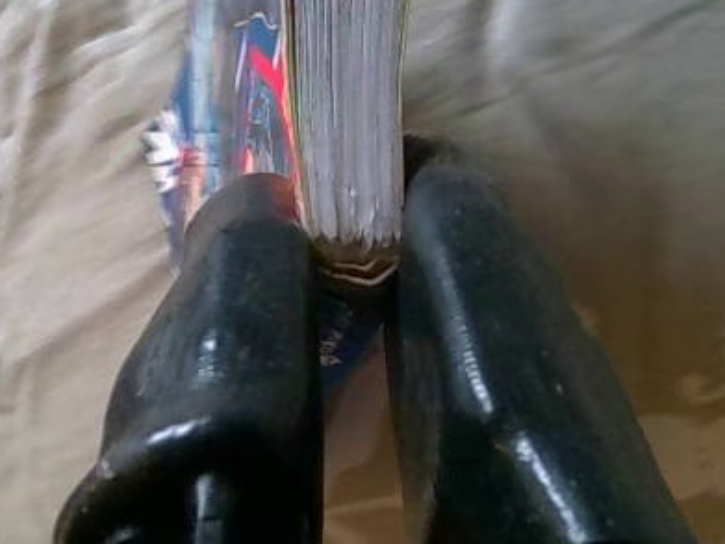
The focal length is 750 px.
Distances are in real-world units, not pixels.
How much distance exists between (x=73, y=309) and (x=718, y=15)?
0.882ft

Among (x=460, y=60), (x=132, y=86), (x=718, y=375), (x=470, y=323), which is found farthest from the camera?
(x=132, y=86)

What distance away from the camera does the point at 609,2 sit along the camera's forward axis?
20.0cm

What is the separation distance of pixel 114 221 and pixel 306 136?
0.854 feet

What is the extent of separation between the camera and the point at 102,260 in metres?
0.315

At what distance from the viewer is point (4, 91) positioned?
369 mm

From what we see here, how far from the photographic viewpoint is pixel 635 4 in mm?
196

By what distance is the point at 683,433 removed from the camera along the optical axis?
0.184 metres

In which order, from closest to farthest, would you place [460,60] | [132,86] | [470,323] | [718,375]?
1. [470,323]
2. [718,375]
3. [460,60]
4. [132,86]

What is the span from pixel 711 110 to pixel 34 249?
0.956ft

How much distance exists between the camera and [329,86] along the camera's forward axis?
0.072 m

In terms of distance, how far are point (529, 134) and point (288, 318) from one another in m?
0.160

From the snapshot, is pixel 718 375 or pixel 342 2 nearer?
pixel 342 2

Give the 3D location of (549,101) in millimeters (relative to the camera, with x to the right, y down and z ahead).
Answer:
(51, -46, 207)

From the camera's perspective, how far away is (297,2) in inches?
2.74

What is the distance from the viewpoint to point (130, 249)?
0.305 metres

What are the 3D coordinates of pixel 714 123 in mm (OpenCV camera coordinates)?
(84, -35, 182)

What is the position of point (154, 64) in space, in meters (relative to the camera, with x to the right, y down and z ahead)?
(-0.087, -0.086, 0.306)

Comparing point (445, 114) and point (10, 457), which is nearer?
point (445, 114)

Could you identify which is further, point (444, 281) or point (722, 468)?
point (722, 468)

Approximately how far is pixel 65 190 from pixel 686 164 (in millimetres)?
263

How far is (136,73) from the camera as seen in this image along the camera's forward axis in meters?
0.312
